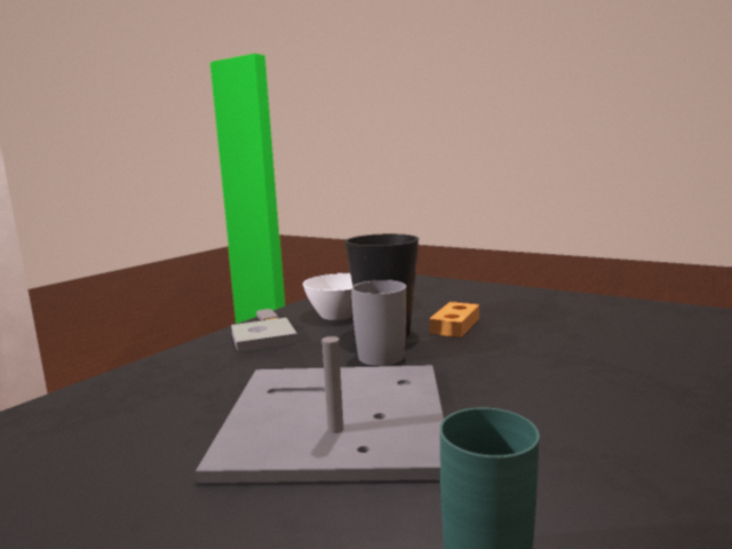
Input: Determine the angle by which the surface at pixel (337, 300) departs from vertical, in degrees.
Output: 21 deg.
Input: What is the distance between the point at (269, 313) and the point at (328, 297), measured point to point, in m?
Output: 0.09 meters.
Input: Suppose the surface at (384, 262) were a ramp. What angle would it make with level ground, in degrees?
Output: 83 deg.
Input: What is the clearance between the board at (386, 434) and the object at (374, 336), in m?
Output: 0.02 meters.
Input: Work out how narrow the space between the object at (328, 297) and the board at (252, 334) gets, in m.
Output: 0.04 meters.
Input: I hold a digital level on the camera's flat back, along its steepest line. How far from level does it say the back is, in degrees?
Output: 77 deg.
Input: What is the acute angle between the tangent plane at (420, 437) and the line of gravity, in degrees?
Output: 90 deg.
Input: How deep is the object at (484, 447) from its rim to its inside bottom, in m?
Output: 0.07 meters.
